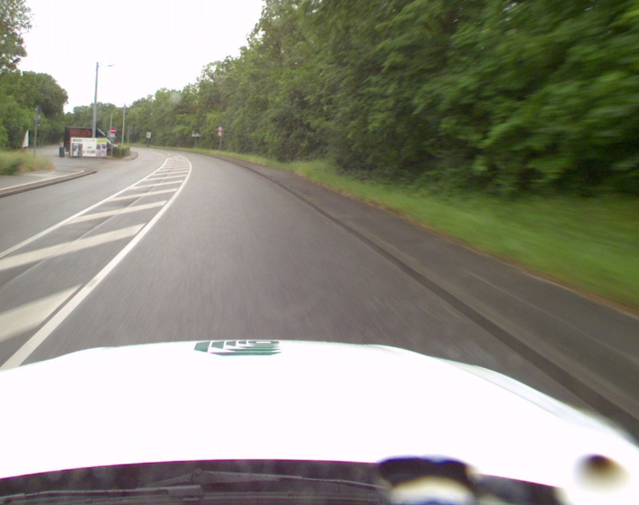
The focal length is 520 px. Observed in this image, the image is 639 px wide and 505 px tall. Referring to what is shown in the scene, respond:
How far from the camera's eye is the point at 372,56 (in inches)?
617

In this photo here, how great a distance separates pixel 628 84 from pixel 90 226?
31.2 feet

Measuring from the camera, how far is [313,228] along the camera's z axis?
971 centimetres

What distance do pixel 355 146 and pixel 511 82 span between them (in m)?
8.44

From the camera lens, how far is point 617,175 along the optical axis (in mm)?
10300

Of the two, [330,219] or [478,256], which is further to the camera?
[330,219]

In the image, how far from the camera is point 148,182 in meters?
20.7

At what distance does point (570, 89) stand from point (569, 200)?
2185mm

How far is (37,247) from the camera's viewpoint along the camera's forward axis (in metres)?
7.48

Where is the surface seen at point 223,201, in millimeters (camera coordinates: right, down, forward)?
(-2701, -1352, 14113)

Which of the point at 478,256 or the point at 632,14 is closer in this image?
the point at 478,256

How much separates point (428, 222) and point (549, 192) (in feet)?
12.9

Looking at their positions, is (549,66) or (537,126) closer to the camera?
(537,126)

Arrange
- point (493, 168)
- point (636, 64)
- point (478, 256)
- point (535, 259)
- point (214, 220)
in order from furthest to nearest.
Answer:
point (493, 168), point (214, 220), point (636, 64), point (478, 256), point (535, 259)

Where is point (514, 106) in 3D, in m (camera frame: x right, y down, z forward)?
(4.24, -3.25, 12.08)

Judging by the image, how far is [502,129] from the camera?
1110 centimetres

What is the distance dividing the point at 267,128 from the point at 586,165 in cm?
3080

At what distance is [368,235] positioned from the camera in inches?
332

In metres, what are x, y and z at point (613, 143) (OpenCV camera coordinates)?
(5.00, -1.96, 9.91)

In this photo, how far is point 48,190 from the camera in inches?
661

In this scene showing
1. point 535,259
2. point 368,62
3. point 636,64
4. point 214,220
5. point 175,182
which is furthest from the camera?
point 175,182

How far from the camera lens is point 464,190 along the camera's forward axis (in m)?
14.3

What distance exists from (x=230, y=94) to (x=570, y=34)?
68033mm
